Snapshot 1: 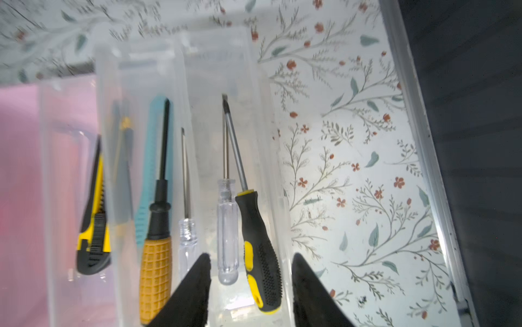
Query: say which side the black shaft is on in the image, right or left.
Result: left
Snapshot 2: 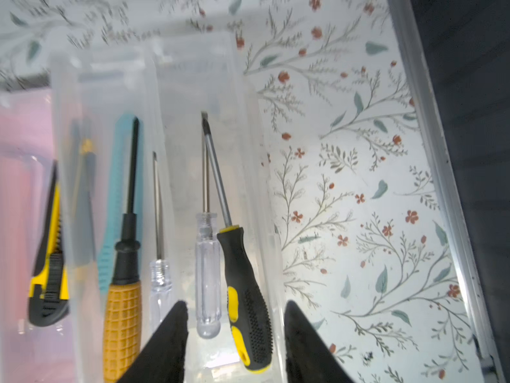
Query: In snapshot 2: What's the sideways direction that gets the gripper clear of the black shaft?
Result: right
